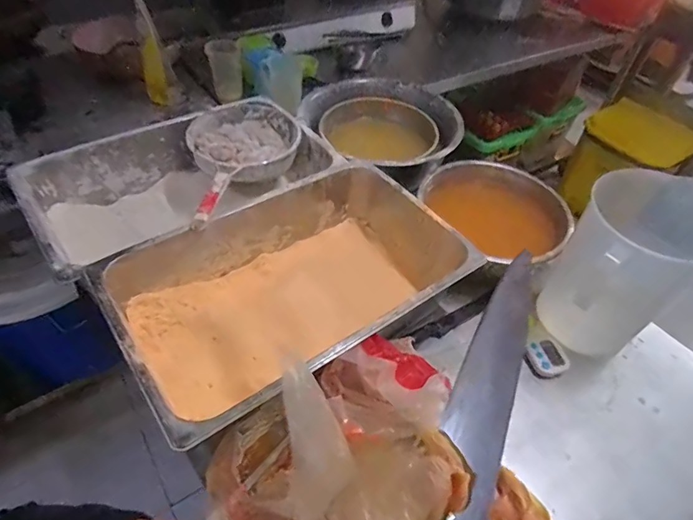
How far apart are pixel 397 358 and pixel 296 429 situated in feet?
0.684

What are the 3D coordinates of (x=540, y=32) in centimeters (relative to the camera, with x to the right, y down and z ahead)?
(72.2, -84.7, 165.6)

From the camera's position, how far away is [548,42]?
1687 millimetres

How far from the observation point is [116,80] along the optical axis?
3.705 feet

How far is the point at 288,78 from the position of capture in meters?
1.102

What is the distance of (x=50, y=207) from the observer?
822 millimetres

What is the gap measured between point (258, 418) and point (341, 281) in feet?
0.940

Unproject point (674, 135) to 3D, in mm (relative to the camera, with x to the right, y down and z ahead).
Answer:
(1252, -475, 1700)

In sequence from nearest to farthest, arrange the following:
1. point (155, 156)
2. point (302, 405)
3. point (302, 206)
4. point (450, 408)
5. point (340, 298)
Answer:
point (450, 408), point (302, 405), point (340, 298), point (302, 206), point (155, 156)

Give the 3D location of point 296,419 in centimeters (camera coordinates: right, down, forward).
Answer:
(-5.0, 16.1, 45.0)

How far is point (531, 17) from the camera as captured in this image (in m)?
1.607

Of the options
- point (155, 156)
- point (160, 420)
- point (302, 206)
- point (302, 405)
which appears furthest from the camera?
point (155, 156)

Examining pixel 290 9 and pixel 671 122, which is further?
pixel 671 122

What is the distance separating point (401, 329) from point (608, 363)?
1.218 ft

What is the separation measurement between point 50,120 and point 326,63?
75.2 cm

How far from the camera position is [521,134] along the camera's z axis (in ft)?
6.087

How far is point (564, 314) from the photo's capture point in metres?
0.771

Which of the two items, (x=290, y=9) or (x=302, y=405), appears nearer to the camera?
(x=302, y=405)

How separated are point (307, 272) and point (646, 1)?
1.812 meters

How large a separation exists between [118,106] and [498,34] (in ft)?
4.307

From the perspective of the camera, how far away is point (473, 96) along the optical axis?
1.874 meters

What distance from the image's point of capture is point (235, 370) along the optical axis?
684 mm
